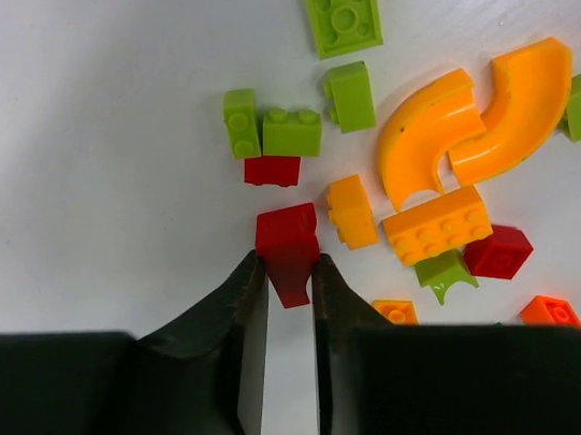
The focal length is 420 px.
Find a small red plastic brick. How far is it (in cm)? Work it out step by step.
Location: (495, 256)
Edges: (472, 274), (525, 236)
Size in pixels = √((525 − 472)² + (274 − 236)²) = 65 px
Physical size ≈ 2.2 cm
Distance from the camera = focal length × physical size ÷ size in pixels = 420 × 2.2 ÷ 65 = 14.2 cm
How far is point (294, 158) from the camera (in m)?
0.12
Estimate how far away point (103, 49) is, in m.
0.10
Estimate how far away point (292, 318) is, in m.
0.17
